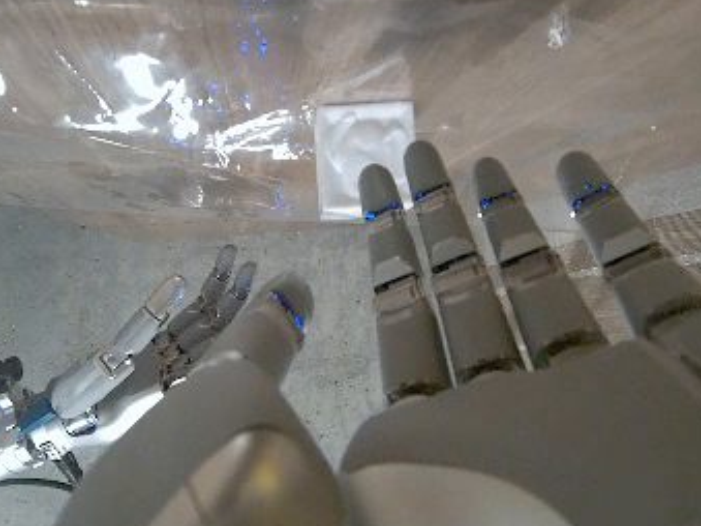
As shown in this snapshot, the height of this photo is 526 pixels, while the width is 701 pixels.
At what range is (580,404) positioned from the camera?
0.061 m

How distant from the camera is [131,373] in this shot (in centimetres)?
34.6

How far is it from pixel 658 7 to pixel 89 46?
0.212 m

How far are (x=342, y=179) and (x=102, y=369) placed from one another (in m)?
0.210

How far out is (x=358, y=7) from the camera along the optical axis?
157 mm

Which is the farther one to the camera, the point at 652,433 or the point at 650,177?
the point at 650,177

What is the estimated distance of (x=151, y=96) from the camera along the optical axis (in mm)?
207

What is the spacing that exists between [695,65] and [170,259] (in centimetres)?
90.2

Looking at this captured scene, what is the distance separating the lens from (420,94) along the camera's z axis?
237 millimetres

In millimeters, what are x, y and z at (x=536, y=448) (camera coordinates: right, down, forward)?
(23, 21, 59)

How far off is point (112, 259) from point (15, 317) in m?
0.208

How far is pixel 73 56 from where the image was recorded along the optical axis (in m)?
0.169

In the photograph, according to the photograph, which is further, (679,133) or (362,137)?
(679,133)

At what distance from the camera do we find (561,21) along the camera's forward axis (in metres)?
0.179

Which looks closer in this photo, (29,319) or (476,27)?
(476,27)

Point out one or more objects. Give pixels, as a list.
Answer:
- package [364,158]

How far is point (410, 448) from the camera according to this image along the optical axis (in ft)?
0.211

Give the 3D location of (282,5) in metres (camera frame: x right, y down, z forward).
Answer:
(-0.023, -0.077, 0.150)
